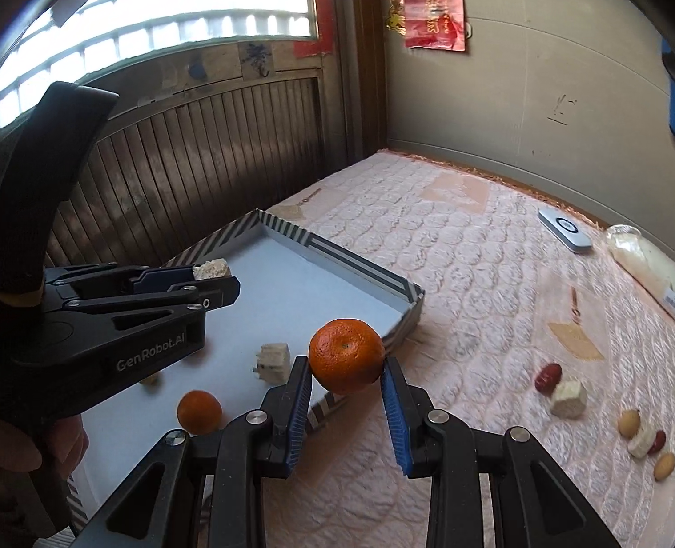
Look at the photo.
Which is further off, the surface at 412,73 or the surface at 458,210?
I'd go with the surface at 412,73.
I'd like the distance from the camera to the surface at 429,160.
Estimated at 20.7 inches.
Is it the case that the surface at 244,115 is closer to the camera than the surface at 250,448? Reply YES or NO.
NO
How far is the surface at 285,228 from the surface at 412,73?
24.5 inches
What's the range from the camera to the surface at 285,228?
Approximately 11.3 inches.
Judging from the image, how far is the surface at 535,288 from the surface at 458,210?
The distance is about 6.6 inches.
